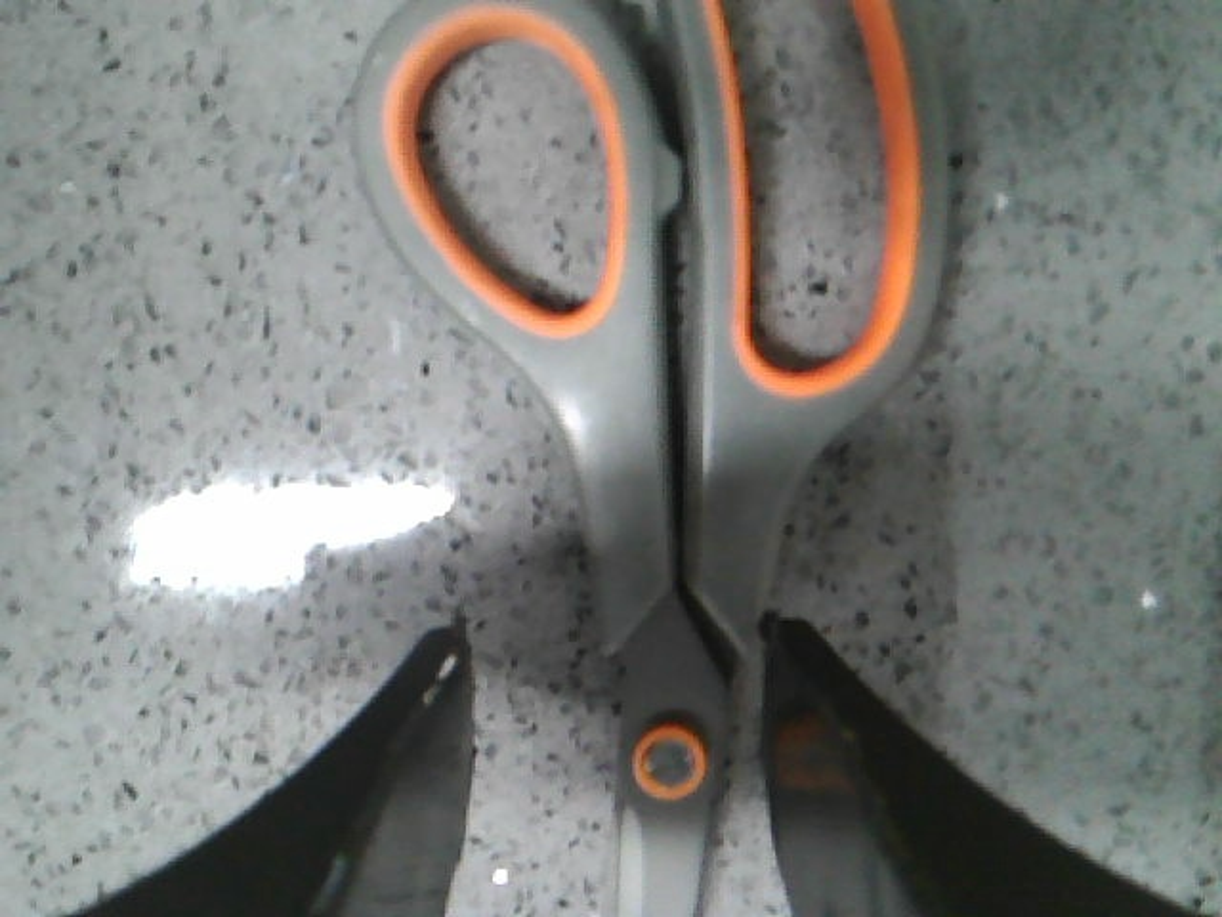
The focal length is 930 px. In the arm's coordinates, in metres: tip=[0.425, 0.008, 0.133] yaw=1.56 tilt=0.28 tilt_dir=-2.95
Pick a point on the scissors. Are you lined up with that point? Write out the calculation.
Scissors: pixel (684, 511)
Going straight down, the gripper lands at: (630, 645)
Gap right in the picture: about 0.009 m
Gap up in the picture: about 0.019 m
Picture right, in the arm's axes = (cos(yaw), sin(yaw)) = (cos(1.56), sin(1.56)) = (0.011, 1.000)
Picture up, in the arm's axes = (-sin(yaw), cos(yaw)) = (-1.000, 0.011)
Move = gap right * picture right + gap up * picture up = 0.009 * (0.011, 1.000) + 0.019 * (-1.000, 0.011) = (-0.019, 0.009) m
New position = tip + move = (0.425, 0.008) + (-0.019, 0.009) = (0.406, 0.017) m
Length of the move = sqrt((-0.019)^2 + 0.009^2) = 0.021 m
Lined up (within 0.02 m)? 0.021 >= 0.02, so no
